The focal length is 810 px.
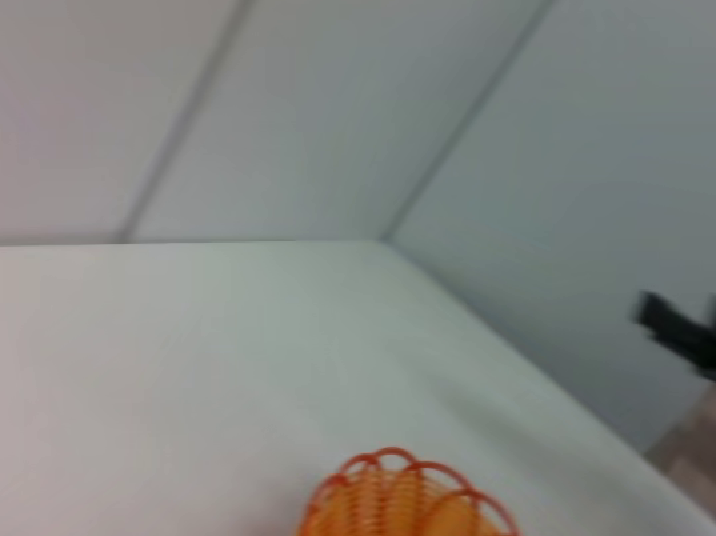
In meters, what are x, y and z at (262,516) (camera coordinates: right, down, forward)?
(-0.047, 0.123, 0.402)

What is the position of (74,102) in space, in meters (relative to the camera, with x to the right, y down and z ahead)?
(-0.153, -0.089, 0.445)

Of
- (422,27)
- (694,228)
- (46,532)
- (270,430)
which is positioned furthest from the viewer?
(694,228)

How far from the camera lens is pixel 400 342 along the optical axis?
687 mm

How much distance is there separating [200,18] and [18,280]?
0.18 metres

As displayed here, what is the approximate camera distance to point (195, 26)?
476 millimetres

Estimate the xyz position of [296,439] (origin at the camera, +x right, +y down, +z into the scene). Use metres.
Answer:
(-0.036, 0.101, 0.476)

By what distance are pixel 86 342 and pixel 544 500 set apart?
0.35 metres

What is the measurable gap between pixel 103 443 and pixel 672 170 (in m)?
0.63

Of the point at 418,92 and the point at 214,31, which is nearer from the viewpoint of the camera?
the point at 214,31

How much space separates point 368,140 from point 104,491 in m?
0.44

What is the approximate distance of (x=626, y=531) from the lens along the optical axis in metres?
0.63

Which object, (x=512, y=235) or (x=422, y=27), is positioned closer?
(x=422, y=27)

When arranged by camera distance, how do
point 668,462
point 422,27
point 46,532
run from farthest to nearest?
point 668,462 > point 422,27 > point 46,532

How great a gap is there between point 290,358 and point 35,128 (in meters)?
0.22

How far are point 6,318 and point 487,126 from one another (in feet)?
1.87

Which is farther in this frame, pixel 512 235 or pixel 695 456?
pixel 695 456

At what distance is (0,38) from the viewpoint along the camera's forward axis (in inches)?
15.27

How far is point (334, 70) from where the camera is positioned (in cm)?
61.1

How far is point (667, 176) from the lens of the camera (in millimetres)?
807

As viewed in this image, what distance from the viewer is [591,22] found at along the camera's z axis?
0.81 metres

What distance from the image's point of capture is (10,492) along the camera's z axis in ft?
1.08

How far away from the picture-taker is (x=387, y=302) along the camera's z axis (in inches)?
29.39
